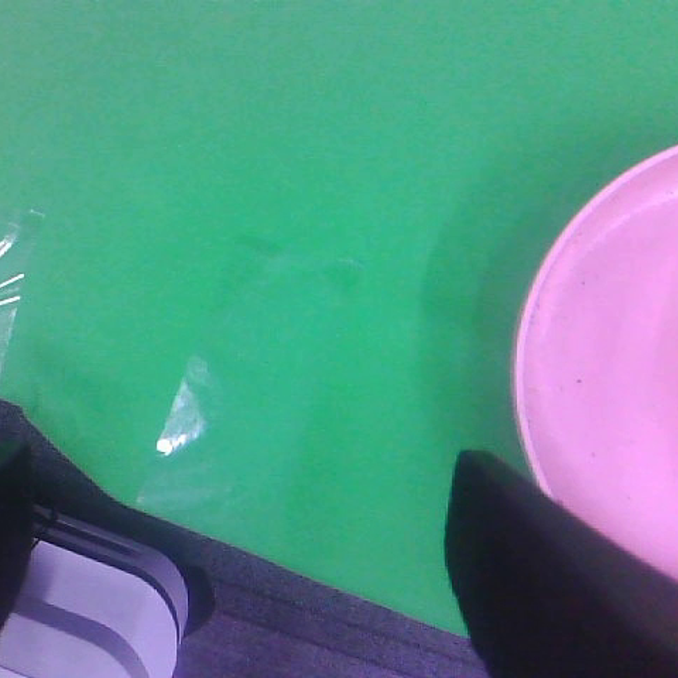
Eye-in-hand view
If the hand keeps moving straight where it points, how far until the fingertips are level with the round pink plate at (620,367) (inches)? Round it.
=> ~6 inches
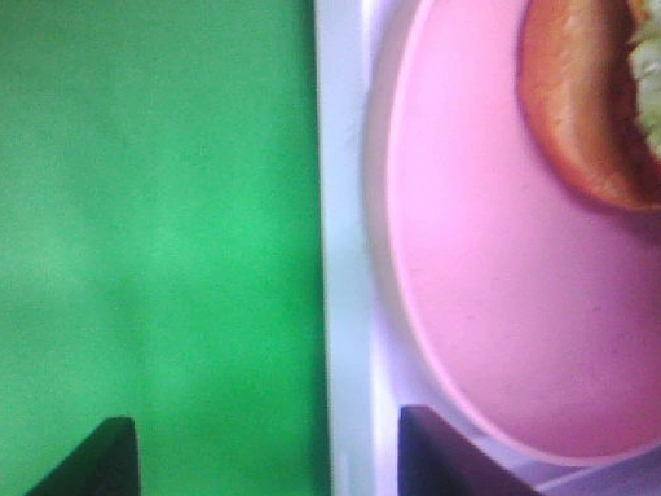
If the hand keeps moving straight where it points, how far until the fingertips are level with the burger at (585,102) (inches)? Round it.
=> ~5 inches
